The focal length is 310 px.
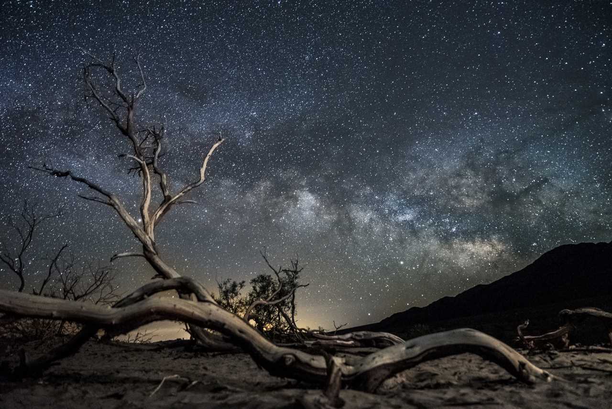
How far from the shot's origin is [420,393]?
366cm

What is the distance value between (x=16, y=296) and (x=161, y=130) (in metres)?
6.16

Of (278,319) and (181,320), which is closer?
(181,320)

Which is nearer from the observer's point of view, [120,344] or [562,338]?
[562,338]

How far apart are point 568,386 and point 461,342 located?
1.54m

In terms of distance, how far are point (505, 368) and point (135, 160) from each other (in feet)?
29.5

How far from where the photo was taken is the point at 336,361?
349 centimetres

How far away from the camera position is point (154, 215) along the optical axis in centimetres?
748

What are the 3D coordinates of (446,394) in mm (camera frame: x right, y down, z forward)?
(1624, 2194, 3605)

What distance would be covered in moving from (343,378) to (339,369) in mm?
348

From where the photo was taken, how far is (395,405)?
3.10 m

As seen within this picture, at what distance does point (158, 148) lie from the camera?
8625mm

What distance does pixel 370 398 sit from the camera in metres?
3.24

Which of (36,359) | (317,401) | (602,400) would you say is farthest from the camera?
(36,359)

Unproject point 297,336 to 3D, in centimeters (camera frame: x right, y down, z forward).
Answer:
(-23, 366, 868)

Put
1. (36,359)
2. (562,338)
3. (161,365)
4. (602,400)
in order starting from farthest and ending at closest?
(562,338), (161,365), (36,359), (602,400)

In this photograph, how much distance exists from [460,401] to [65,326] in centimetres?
1125

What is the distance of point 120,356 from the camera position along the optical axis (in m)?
7.07

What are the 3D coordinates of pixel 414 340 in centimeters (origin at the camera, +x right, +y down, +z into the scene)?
(138, 173, 396)

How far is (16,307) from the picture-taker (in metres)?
3.59

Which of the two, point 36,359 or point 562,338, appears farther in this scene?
point 562,338

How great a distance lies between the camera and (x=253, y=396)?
3369mm

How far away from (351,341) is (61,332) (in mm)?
8684
